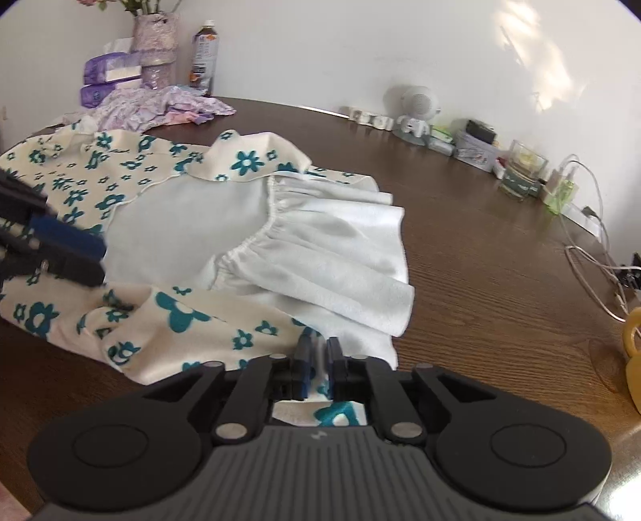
How much distance separates the camera from pixel (436, 123)?
Options: 124.8 cm | 61.4 cm
61.4 cm
How much distance separates the camera from pixel (204, 279)?
Options: 64.7 cm | 34.4 cm | 18.3 cm
18.3 cm
How much distance separates the camera from pixel (127, 146)?
Options: 16.1 cm | 32.9 cm
32.9 cm
How much distance separates the camera from pixel (171, 499)?
Options: 4.9 cm | 2.1 cm | 7.4 cm | 3.2 cm
3.2 cm
How much distance separates the camera from pixel (457, 477)?
Options: 3.8 cm | 2.6 cm
3.8 cm
